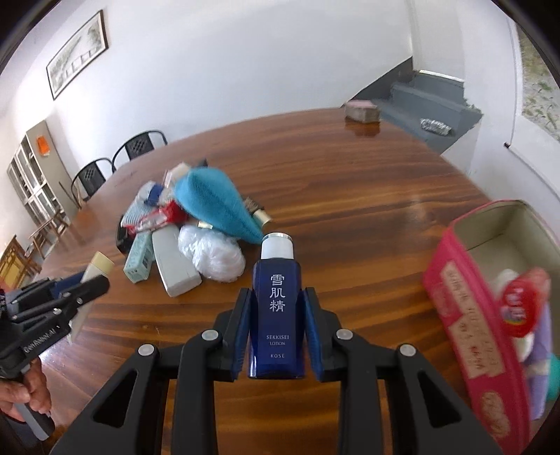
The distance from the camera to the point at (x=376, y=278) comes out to 0.17m.
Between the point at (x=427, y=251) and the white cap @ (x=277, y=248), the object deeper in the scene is the point at (x=427, y=251).
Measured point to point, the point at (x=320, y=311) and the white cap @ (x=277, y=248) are 0.05m apart.
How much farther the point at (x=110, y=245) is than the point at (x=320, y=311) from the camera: 0.19m.
